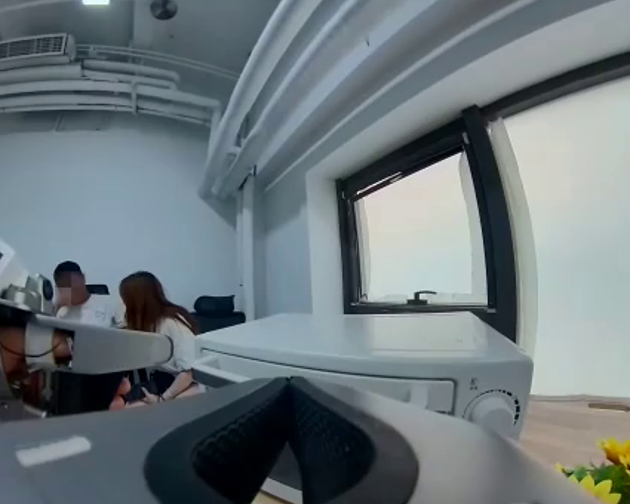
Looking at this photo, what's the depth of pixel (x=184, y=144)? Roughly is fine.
Somewhere near 1.92 metres.
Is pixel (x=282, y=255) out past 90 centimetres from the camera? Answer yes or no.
Yes.
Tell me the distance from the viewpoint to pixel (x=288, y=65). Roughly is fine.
0.87 metres.
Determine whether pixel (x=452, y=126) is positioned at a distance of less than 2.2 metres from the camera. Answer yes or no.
Yes.
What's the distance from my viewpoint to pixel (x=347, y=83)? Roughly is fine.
0.97 metres, roughly.
